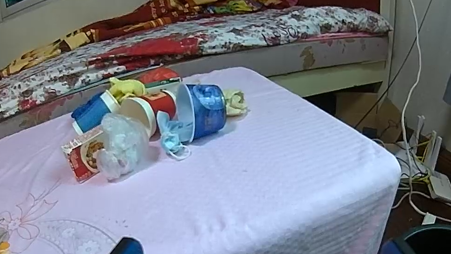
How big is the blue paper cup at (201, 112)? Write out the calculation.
True size: about 7.2 cm
Edges: (200, 84), (202, 136)
Size in pixels = sqrt((202 - 200)^2 + (136 - 84)^2) = 52 px
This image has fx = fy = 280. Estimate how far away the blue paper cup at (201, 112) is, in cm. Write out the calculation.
Distance from the camera = focal length * true size / size in pixels = 280 * 7.2 / 52 = 38.8 cm
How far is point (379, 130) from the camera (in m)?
1.145
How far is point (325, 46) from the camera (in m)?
0.913
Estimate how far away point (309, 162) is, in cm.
33.9
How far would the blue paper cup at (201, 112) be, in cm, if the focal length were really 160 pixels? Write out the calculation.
Distance from the camera = focal length * true size / size in pixels = 160 * 7.2 / 52 = 22.2 cm
